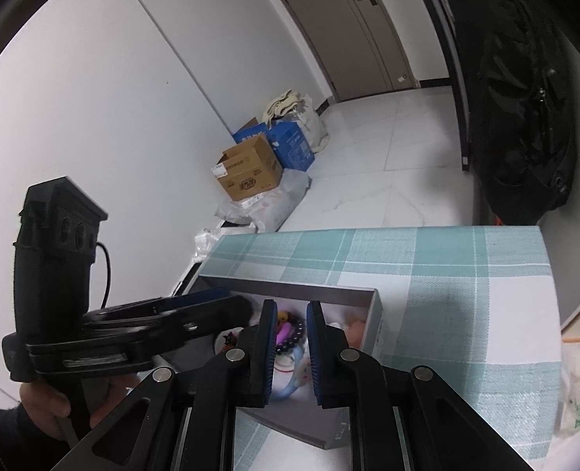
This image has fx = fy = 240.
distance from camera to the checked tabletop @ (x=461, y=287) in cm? 16.0
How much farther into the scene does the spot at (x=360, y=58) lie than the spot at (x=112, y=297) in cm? 97.5
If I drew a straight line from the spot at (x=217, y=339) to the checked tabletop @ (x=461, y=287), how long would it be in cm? 23.2
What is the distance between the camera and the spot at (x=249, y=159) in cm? 103.1
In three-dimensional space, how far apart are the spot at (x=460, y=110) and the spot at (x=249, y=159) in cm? 89.5
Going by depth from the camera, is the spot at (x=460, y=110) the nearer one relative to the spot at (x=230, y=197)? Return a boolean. true
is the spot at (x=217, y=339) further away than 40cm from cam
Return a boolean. false
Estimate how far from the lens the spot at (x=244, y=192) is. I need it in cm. 114.4
